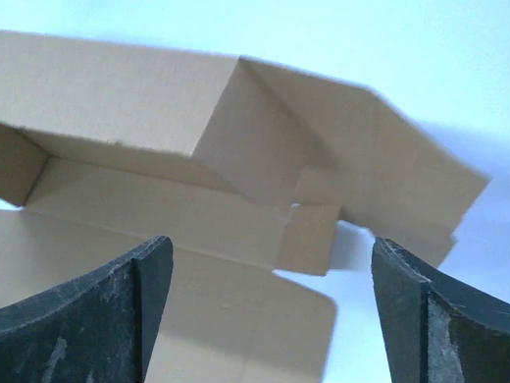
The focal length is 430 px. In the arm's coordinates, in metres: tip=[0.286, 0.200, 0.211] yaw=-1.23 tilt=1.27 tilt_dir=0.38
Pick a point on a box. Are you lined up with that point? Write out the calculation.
Box: pixel (109, 108)
Where the gripper would land if lowered straight down: (311, 318)
Error right in the image ~ -0.081 m
Error up in the image ~ 0.073 m
Image right, in the arm's axes = (cos(yaw), sin(yaw)) = (cos(-1.23), sin(-1.23)) = (0.334, -0.942)
Image up, in the arm's axes = (-sin(yaw), cos(yaw)) = (0.942, 0.334)
Move = error right * image right + error up * image up = -0.081 * (0.334, -0.942) + 0.073 * (0.942, 0.334) = (0.042, 0.101) m
Target = tip + move = (0.286, 0.200) + (0.042, 0.101) = (0.328, 0.301) m
Distance to move = sqrt(0.042**2 + 0.101**2) = 0.109 m
Lined up (within 0.02 m)? 0.109 >= 0.02, so no
